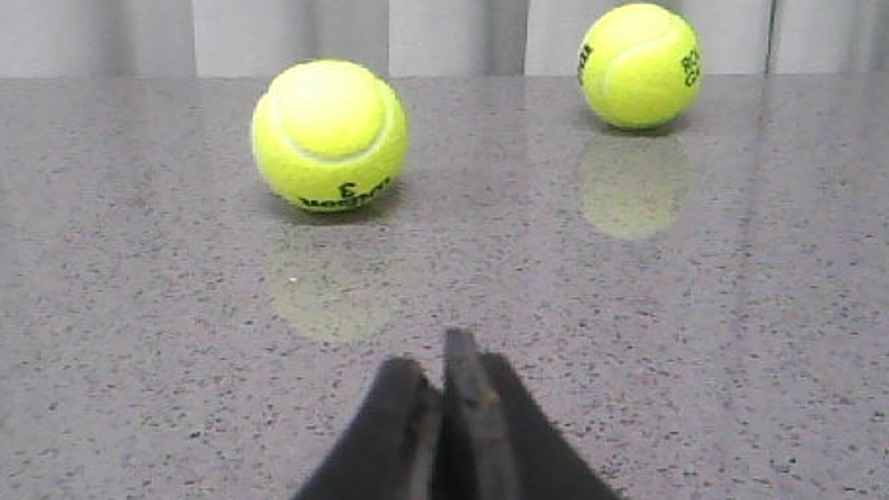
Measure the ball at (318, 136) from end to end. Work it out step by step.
Physical span ≈ 6.6 cm
Opposite edges: (251, 136), (407, 136)
Span in pixels = 407 − 251 = 156 px
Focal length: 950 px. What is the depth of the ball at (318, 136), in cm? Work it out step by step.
Distance = focal length × physical span ÷ span in pixels = 950 × 6.6 ÷ 156 = 40.2 cm
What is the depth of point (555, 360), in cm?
30.5
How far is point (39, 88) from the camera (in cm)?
65.3
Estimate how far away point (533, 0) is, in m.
0.633
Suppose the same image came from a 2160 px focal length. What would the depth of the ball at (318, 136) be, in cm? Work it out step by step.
Distance = focal length × physical span ÷ span in pixels = 2160 × 6.6 ÷ 156 = 91.4 cm
